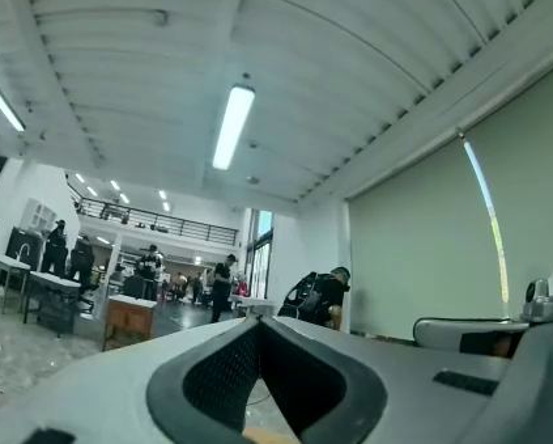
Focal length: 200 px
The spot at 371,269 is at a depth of eight feet.
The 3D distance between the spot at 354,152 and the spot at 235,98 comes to six feet.
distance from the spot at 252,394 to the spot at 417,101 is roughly eleven feet
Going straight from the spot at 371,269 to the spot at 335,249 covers two feet.
